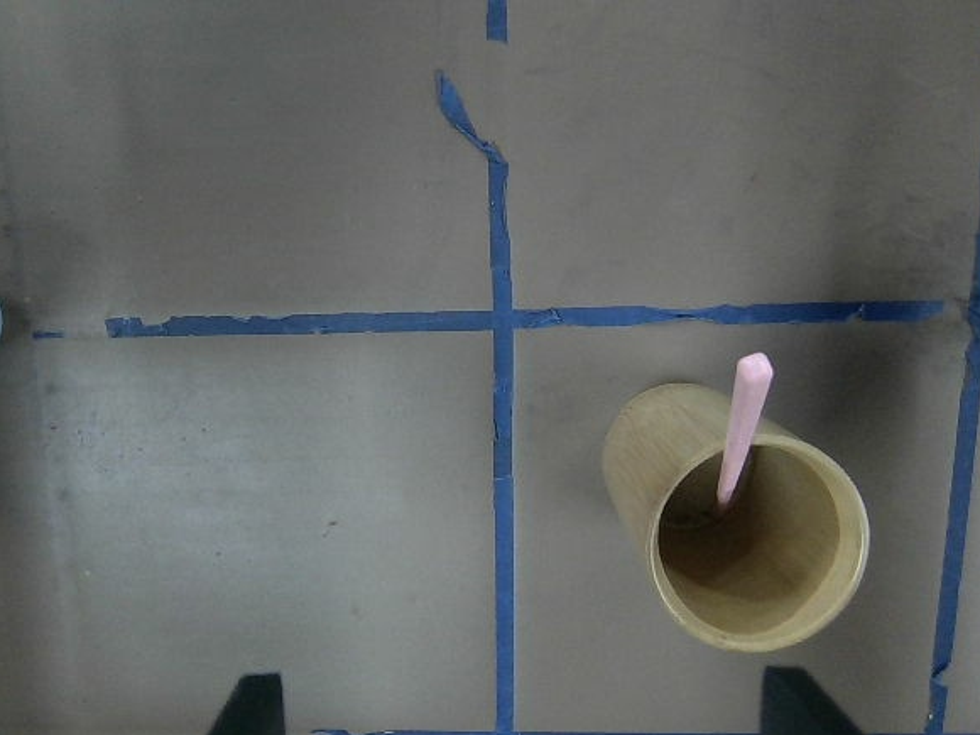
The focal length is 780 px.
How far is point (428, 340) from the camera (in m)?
0.403
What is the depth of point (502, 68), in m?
0.376
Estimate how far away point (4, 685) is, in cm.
45.5
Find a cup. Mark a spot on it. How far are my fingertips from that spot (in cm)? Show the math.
Where the fingertips would meet: at (518, 694), depth ≈ 16.0 cm
Cup: at (754, 575), depth ≈ 33.7 cm
Ahead = object depth - fingertip depth = 33.7 - 16.0 = 17.7 cm
Right of the fingertips ≈ 11.3 cm
Down from the fingertips ≈ 1.5 cm
Total distance = sqrt(ahead^2 + right^2 + down^2) = sqrt(17.7^2 + 11.3^2 + 1.5^2) = 21.1 cm
